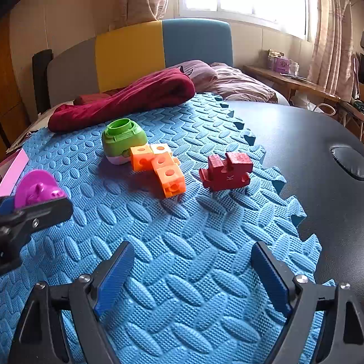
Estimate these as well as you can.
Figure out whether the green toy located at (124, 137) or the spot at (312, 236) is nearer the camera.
the spot at (312, 236)

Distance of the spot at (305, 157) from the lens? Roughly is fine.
20 centimeters

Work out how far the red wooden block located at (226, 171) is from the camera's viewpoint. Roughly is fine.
14 centimeters

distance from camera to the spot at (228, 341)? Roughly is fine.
7 centimeters

